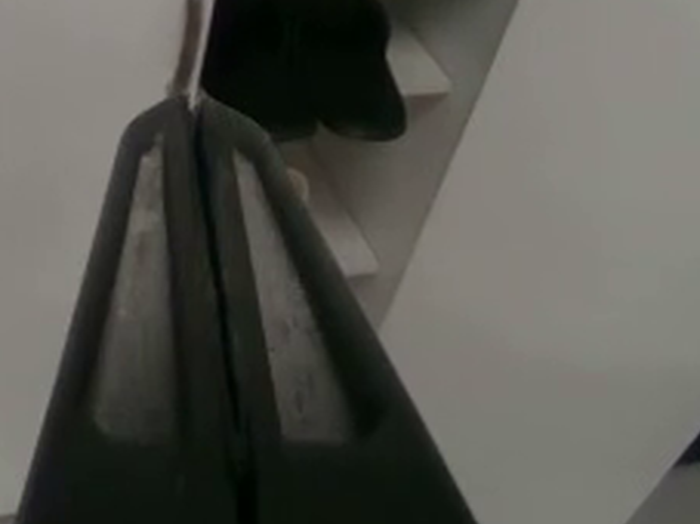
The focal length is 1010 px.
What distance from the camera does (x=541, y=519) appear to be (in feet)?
3.19

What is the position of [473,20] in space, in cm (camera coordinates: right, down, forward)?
(9.0, -18.5, 79.9)

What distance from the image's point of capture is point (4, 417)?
79.6 centimetres

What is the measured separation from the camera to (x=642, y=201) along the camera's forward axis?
0.76 meters

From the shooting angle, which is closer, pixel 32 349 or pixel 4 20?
pixel 4 20

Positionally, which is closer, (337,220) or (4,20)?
(4,20)

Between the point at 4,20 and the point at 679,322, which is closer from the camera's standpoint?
the point at 4,20

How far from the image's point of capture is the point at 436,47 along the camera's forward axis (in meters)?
0.85

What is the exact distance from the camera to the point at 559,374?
0.88m

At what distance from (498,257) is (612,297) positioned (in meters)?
0.09

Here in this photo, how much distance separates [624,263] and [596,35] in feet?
0.57

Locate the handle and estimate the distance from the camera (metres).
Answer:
(195, 26), 0.592 metres

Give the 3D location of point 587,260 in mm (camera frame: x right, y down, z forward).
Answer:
(168, -3, 808)

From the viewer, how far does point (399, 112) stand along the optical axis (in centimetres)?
77.6

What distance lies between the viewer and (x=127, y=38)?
0.59 meters

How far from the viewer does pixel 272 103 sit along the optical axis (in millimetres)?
728

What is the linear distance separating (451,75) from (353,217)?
0.684 ft

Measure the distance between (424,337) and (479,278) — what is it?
9.5 centimetres
